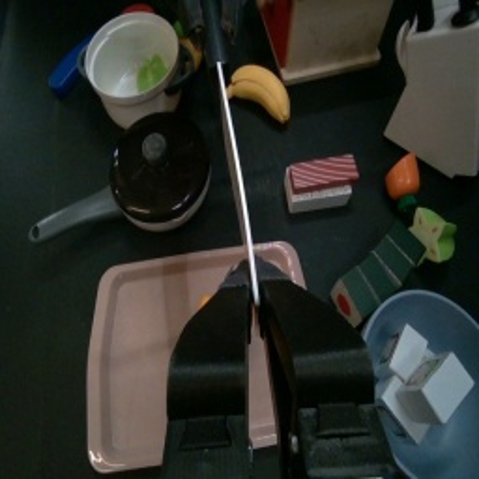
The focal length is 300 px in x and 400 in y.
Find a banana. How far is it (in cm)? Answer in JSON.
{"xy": [257, 83], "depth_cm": 37.1}
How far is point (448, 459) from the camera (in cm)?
23.9
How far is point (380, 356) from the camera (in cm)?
27.5
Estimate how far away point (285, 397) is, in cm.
10.4
